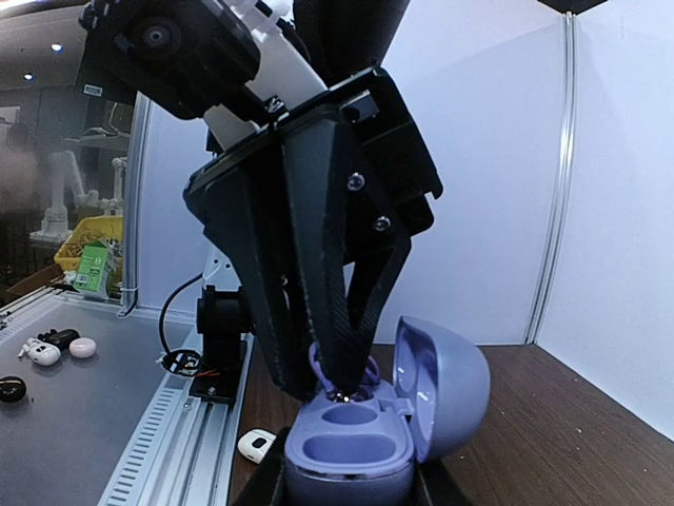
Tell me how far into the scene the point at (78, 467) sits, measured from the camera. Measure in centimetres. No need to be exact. 26 centimeters or so.
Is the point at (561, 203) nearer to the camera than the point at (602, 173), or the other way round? That's the point at (602, 173).
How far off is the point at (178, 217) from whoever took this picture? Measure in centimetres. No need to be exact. 70 centimeters.
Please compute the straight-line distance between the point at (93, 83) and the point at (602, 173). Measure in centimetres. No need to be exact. Roughly 121 centimeters.
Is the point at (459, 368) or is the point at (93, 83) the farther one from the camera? The farther one is the point at (93, 83).
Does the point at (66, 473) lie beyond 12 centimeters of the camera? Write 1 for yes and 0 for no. 1
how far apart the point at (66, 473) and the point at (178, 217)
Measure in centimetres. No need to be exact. I get 55 centimeters.
